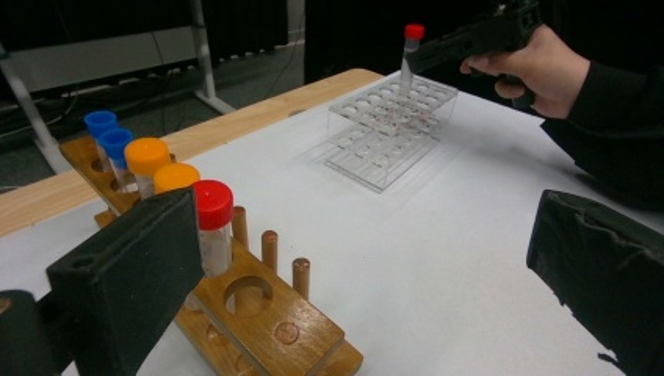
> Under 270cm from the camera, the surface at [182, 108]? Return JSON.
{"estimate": true}
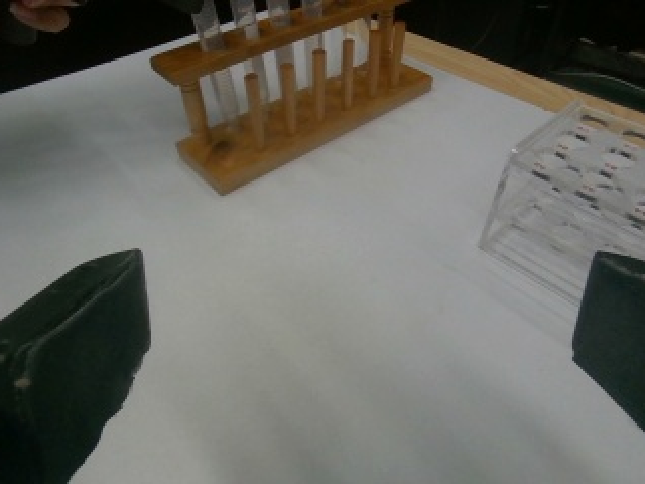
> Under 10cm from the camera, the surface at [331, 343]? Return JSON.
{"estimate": false}
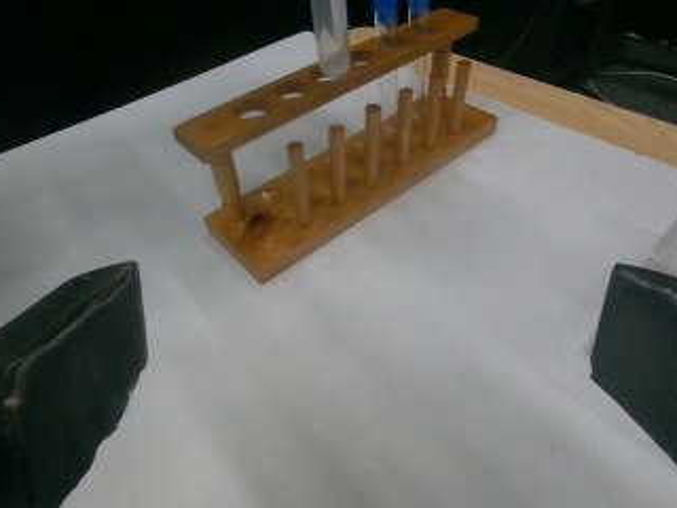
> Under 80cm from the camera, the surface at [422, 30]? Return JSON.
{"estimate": true}
